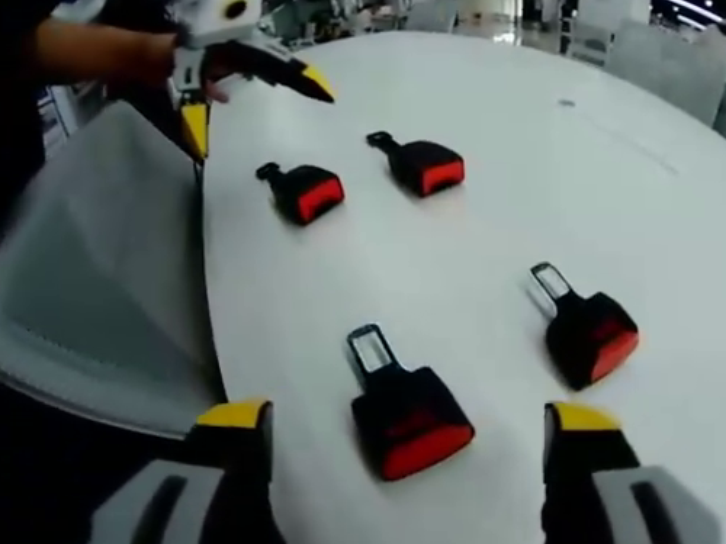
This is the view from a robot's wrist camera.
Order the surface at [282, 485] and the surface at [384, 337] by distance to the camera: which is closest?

The surface at [282, 485].

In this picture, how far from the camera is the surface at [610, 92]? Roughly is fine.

46 cm.

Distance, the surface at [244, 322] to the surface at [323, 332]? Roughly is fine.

6 cm.

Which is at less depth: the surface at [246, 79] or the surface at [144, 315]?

The surface at [144, 315].

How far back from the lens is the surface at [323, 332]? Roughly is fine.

20 cm.

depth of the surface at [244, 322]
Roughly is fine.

21 cm.

